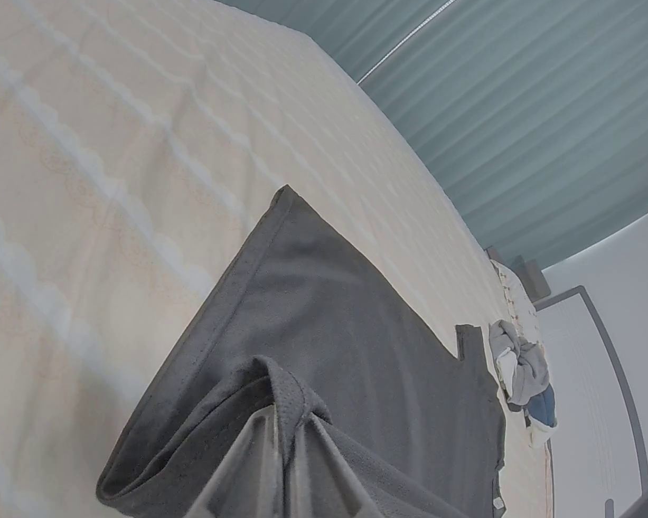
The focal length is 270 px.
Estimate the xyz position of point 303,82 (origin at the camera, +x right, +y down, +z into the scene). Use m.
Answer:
(-0.035, -0.389, 0.547)

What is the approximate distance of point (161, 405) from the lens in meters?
0.110

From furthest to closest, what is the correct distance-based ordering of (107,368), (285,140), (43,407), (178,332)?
1. (285,140)
2. (178,332)
3. (107,368)
4. (43,407)

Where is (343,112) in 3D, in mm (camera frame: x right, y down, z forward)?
(53, -358, 632)

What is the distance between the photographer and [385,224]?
449 mm

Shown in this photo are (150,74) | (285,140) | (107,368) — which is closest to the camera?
(107,368)

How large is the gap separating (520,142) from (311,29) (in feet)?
4.320

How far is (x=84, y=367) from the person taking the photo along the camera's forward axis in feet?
0.299

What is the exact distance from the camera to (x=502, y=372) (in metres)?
0.607

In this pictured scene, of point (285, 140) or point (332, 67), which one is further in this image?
point (332, 67)

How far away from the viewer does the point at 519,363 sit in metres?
0.625

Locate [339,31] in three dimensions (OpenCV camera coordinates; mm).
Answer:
(125, -1228, 1252)

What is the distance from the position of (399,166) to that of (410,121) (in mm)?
899

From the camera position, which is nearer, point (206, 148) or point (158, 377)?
point (158, 377)

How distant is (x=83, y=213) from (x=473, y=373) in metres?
0.569

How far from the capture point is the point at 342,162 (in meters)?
0.445

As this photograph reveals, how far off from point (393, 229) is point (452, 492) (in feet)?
1.278

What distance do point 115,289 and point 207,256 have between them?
6.7 centimetres

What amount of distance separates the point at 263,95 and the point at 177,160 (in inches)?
9.44

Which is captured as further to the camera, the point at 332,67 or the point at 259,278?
the point at 332,67

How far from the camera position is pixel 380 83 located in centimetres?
137.6

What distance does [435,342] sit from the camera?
1.236 ft

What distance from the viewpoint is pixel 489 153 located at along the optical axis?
1447 mm
